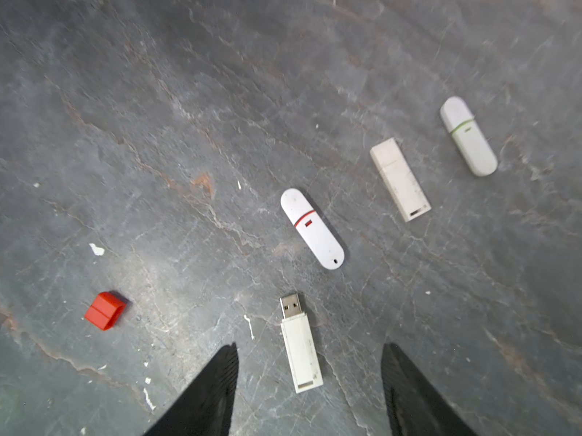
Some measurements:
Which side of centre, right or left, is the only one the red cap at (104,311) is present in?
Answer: left
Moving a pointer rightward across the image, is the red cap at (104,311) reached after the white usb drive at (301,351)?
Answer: no
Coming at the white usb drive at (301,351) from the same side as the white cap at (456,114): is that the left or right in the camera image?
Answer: right
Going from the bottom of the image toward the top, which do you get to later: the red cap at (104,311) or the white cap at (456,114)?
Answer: the white cap
